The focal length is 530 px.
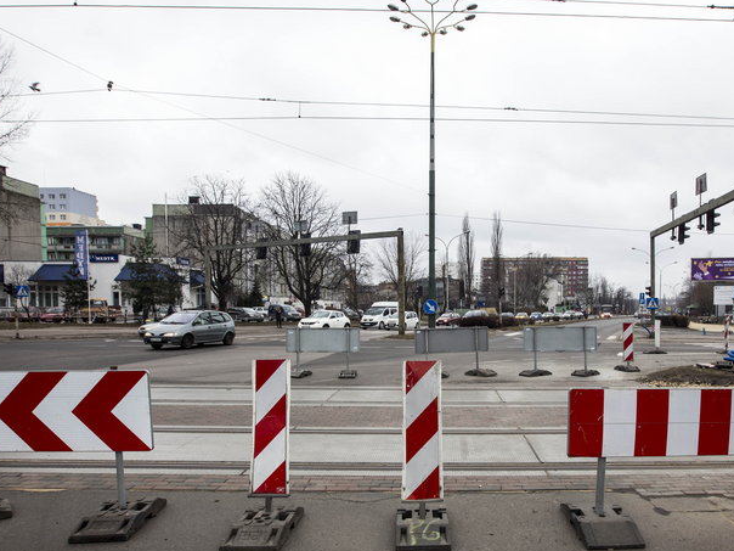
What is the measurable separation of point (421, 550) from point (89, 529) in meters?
2.39

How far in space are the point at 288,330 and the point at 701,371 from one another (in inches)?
382

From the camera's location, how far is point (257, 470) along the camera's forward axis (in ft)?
12.9

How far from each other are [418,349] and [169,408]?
517 centimetres

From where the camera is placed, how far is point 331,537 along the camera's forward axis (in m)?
3.76

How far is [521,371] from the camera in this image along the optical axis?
12991mm

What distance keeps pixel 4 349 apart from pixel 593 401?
81.6 feet

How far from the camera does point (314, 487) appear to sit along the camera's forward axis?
4.83 m

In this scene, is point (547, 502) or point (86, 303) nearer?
point (547, 502)

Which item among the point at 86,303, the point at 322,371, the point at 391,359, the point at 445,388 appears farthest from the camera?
the point at 86,303

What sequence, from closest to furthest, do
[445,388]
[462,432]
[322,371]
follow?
[462,432] < [445,388] < [322,371]

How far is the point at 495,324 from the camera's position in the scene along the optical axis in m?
39.4

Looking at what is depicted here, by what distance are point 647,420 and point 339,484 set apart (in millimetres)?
2737

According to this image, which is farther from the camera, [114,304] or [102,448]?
[114,304]

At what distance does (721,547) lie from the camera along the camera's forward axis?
3.42 meters

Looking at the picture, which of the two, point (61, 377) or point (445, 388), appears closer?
point (61, 377)

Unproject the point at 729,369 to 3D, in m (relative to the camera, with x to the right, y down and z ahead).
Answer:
(8.65, 2.23, 12.01)

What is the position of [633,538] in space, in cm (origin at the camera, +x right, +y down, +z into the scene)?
(184, 181, 348)

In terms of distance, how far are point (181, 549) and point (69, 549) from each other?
790 mm

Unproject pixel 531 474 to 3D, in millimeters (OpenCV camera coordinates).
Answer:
(1645, 1989, 5101)

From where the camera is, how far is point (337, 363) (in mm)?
16111

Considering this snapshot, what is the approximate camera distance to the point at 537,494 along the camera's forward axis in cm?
448

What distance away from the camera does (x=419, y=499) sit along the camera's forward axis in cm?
374
